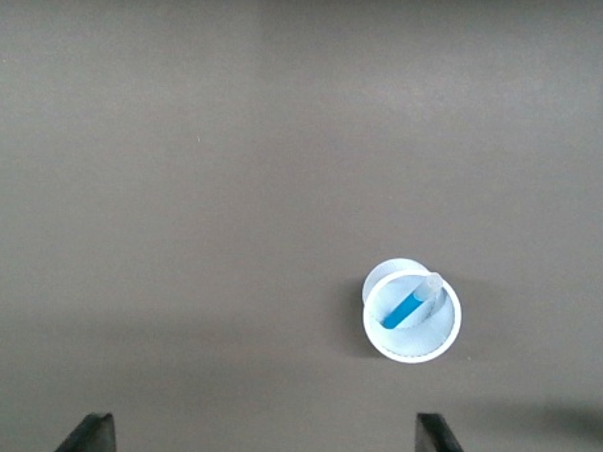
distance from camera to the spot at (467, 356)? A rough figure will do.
0.57 m
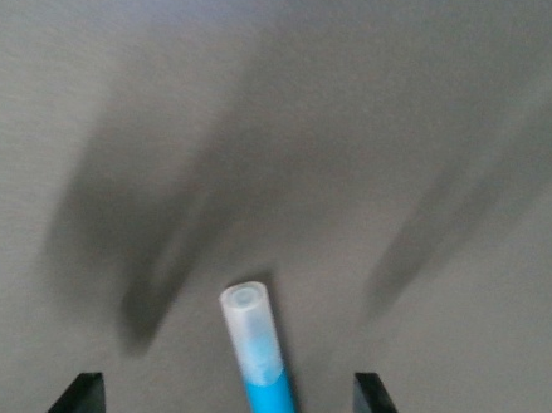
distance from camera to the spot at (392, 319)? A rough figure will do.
0.18 m
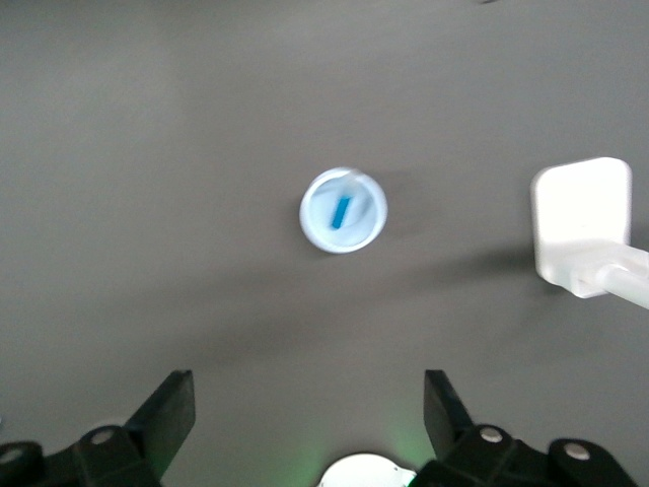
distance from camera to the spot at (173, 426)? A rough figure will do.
0.13 m
